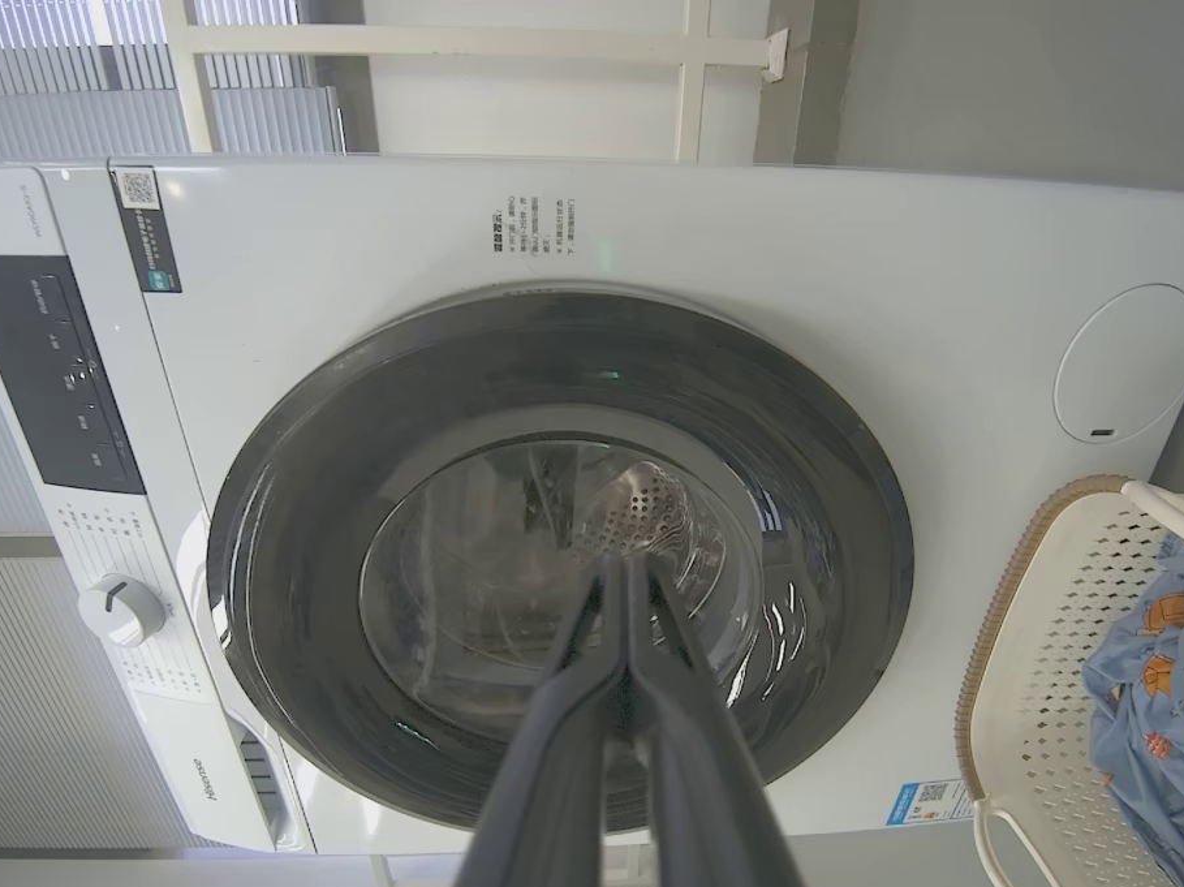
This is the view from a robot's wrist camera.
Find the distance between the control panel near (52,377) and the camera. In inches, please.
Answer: 14.8 inches
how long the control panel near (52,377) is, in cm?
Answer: 14.6 centimetres
